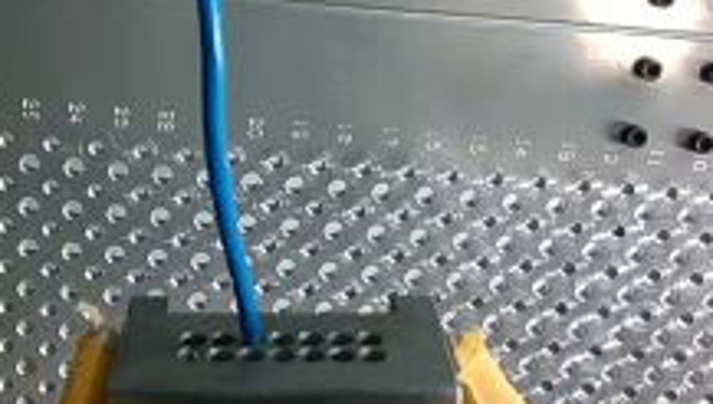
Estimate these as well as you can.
The picture puts the spot at pixel (11, 228) at a depth of 17 inches.
The range from the camera to the spot at pixel (593, 64) is 17 inches.
The camera depth at the spot at pixel (517, 346) is 19 inches.
The camera is separated from the spot at pixel (556, 185) by 18 inches.
The spot at pixel (93, 110) lies at roughly 17 inches from the camera.
The camera is separated from the spot at pixel (708, 313) by 19 inches.
The distance from the camera to the spot at pixel (103, 251) comes out to 18 inches.
